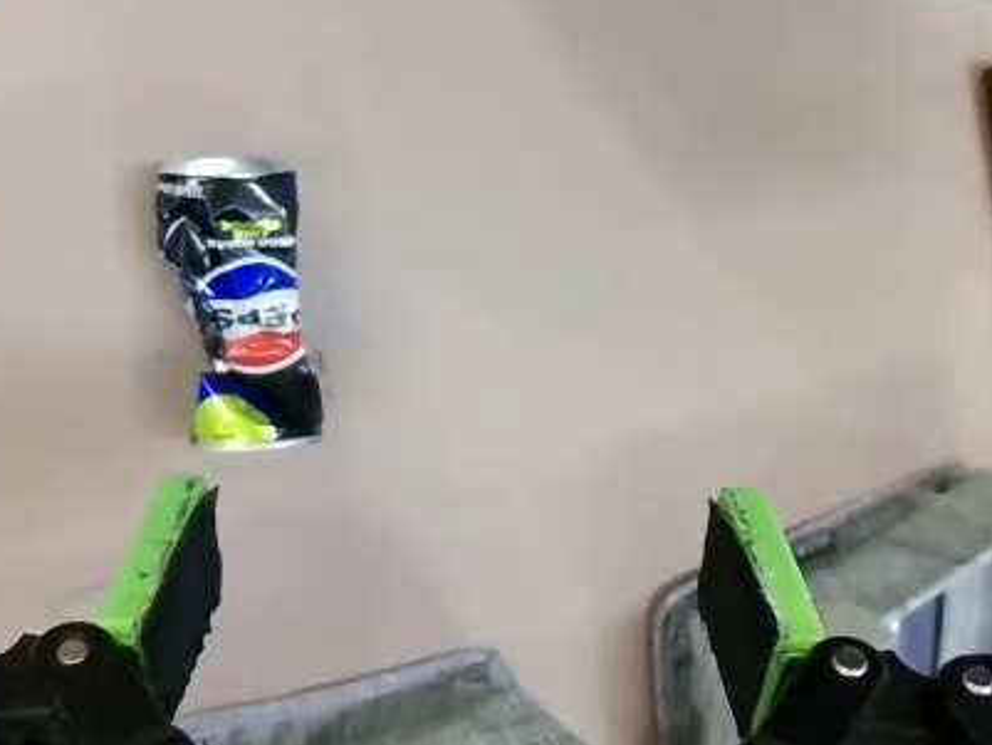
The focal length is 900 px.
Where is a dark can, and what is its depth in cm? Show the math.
Position in the image: (228, 209)
Endpoints: (220, 159), (254, 446)
Apparent size = sqrt((254 - 220)**2 + (446 - 159)**2) = 289 px
Actual size ~ 10.3 cm
Depth = focal length * actual size / apparent size = 900 * 10.3 / 289 = 32.1 cm
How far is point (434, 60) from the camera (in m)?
0.398
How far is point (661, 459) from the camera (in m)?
0.438
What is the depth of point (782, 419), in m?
0.469
